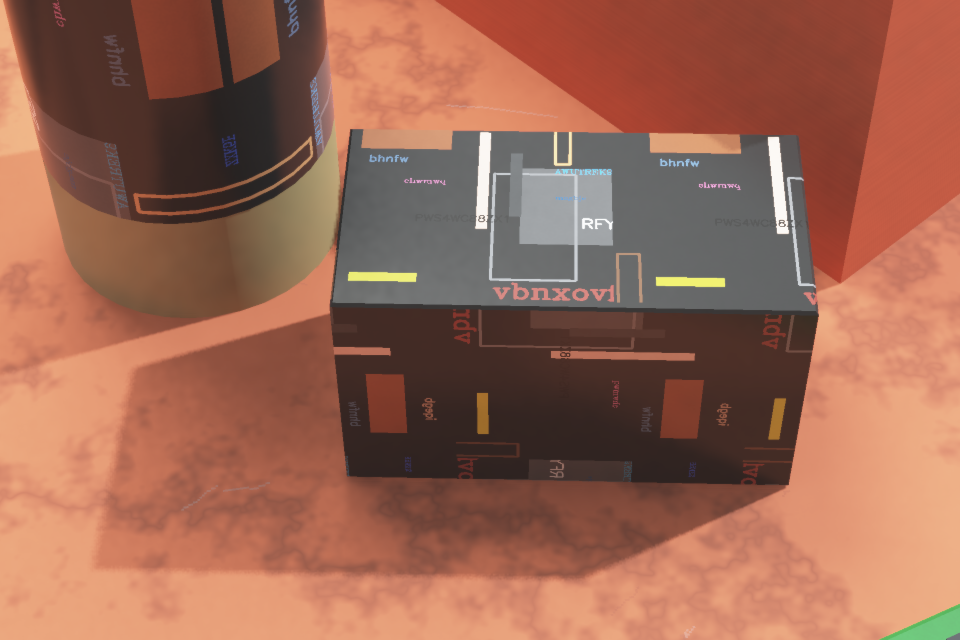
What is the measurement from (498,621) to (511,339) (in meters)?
0.07

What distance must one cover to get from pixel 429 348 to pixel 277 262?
0.10m

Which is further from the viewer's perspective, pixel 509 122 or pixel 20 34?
pixel 509 122

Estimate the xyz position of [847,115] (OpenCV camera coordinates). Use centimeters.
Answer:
(10.3, -5.7, 53.9)

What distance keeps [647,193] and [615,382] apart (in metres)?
0.05

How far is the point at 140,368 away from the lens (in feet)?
1.84

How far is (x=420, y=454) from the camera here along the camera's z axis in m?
0.53

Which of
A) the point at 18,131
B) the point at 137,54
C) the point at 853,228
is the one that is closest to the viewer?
the point at 137,54

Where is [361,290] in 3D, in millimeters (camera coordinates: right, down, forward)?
(-30, -7, 484)

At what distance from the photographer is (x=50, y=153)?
0.55 metres

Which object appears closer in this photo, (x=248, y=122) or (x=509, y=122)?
(x=248, y=122)

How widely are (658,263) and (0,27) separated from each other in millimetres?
290

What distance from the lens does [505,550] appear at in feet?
1.70

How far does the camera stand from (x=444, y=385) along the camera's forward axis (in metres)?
0.50

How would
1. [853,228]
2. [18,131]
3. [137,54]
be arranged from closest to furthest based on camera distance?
[137,54]
[853,228]
[18,131]

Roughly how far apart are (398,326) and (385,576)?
72 mm

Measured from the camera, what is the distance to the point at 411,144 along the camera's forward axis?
52.0 centimetres

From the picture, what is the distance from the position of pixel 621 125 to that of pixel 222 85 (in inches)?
6.36

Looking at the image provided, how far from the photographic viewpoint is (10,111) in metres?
0.64

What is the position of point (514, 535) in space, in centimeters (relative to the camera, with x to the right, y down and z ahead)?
(0.9, 5.8, 52.1)

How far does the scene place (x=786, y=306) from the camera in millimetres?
479

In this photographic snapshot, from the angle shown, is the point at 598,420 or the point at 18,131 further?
the point at 18,131

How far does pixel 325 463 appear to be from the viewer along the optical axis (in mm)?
538
